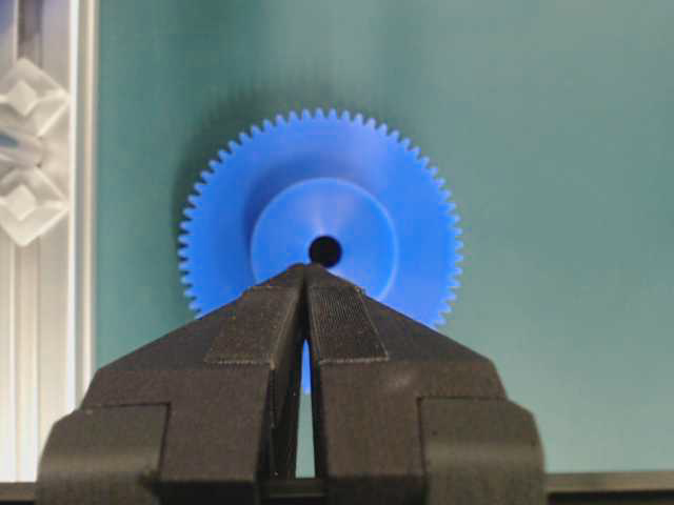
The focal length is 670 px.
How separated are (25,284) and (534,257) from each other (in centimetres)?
19.2

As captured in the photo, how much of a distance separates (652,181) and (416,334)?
20.6 cm

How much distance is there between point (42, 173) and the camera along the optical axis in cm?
22.6

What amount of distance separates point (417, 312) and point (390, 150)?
0.061 meters

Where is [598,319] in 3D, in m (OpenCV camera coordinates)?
(0.111, 0.029, 0.271)

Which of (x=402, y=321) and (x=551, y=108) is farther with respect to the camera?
(x=551, y=108)

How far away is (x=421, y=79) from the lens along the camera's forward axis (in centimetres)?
26.6

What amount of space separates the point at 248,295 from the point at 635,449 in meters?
0.210

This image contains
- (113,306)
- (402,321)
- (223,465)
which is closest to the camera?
(223,465)

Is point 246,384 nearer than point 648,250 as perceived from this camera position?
Yes

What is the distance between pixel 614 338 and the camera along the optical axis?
0.891 feet

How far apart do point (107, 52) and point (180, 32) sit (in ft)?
0.094

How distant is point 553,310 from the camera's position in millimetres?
270

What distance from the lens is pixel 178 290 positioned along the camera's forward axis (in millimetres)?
258

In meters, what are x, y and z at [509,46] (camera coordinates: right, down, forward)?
(0.074, -0.081, 0.268)

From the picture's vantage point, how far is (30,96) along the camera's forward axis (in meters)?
0.222

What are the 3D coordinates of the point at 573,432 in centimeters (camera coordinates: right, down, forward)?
(10.0, 7.5, 27.0)

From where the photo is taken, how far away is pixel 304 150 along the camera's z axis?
0.808 feet

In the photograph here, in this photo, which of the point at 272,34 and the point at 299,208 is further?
the point at 272,34

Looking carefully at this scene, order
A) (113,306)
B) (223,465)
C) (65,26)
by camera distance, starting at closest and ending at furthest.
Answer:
(223,465) → (65,26) → (113,306)

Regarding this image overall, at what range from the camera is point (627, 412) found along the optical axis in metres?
0.272

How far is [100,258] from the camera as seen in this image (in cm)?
25.5

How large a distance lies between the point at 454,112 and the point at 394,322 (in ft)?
0.557
